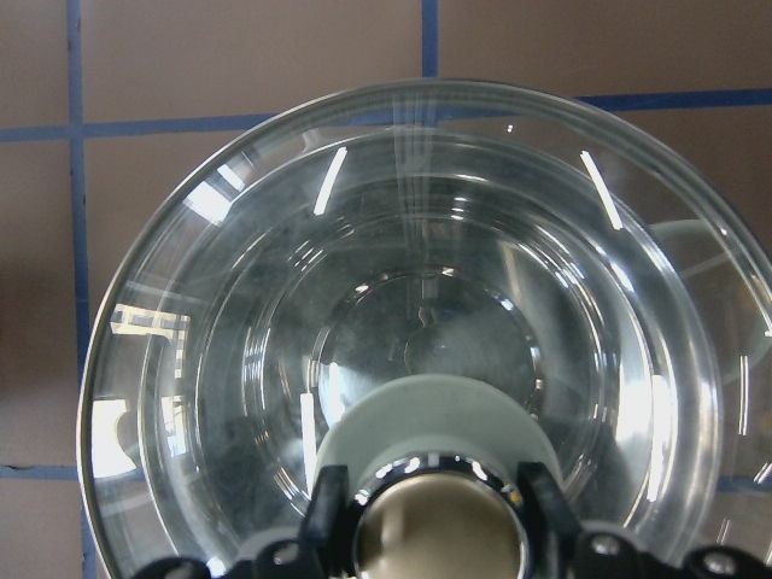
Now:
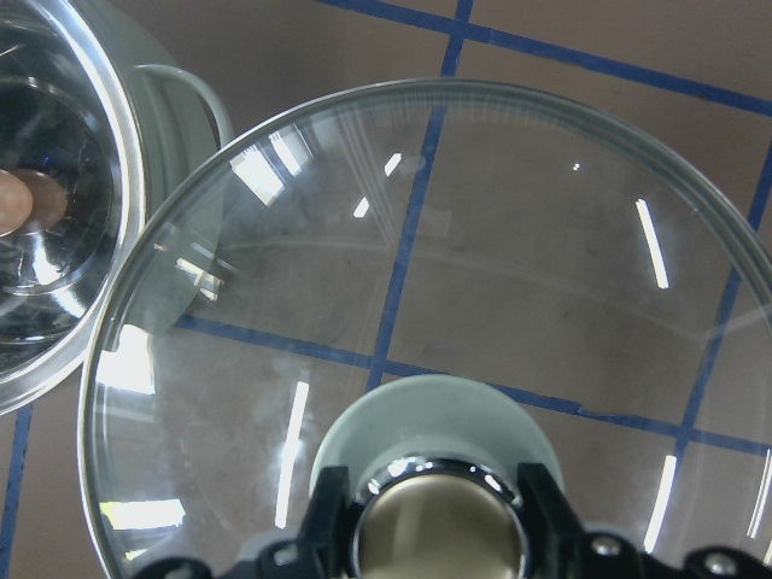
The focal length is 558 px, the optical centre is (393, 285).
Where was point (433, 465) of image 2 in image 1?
moved
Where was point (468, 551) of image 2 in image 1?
moved
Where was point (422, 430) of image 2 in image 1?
moved
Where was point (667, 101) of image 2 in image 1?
out of view
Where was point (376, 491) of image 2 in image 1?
moved
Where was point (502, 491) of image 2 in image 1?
moved
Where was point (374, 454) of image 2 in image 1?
moved
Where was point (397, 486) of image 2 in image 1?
moved
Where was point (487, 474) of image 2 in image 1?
moved
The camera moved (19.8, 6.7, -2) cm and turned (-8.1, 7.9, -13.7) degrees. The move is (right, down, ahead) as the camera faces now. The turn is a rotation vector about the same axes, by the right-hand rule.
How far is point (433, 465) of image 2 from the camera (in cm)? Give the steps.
Same point in image 1: it moved, so can't triangulate
Depth by eye ≈ 13.2 cm
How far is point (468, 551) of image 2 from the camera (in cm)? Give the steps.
Same point in image 1: it moved, so can't triangulate
Depth by eye ≈ 12.6 cm
